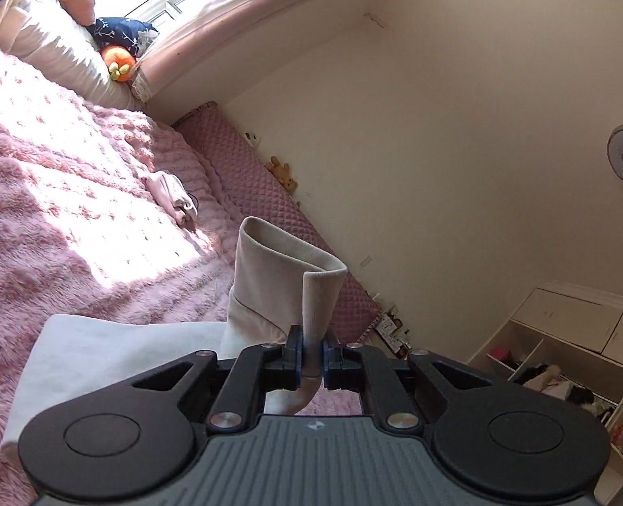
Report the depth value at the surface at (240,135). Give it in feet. 6.8 ft
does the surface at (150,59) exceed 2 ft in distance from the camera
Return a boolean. True
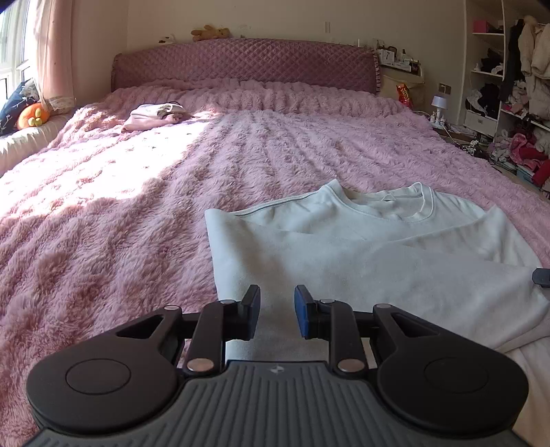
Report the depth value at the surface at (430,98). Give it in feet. 6.1 ft
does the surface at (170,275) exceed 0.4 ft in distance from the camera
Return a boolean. True
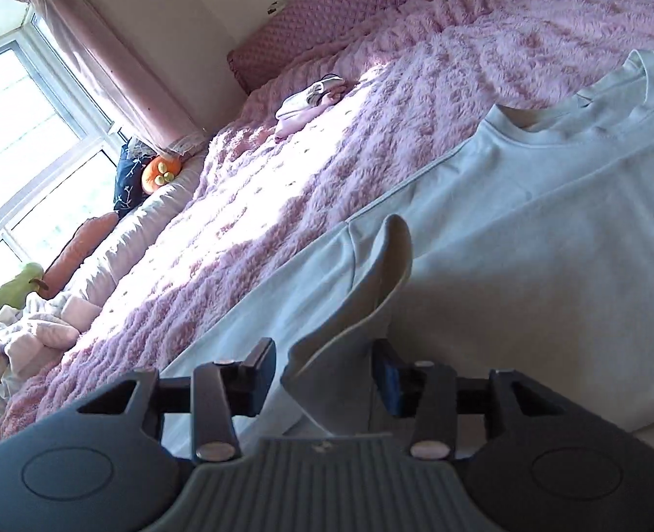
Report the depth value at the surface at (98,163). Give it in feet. 6.3 ft
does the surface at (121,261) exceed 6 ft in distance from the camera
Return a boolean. False
